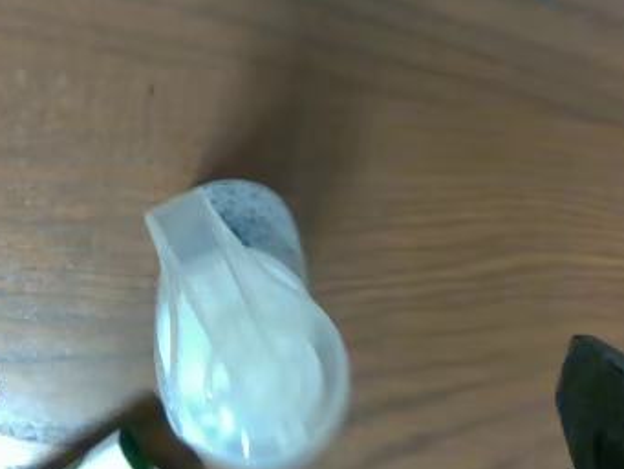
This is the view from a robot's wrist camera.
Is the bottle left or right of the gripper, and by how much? It comes to 0.2 centimeters left.
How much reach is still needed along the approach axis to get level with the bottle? About 1.4 centimeters, forward only.
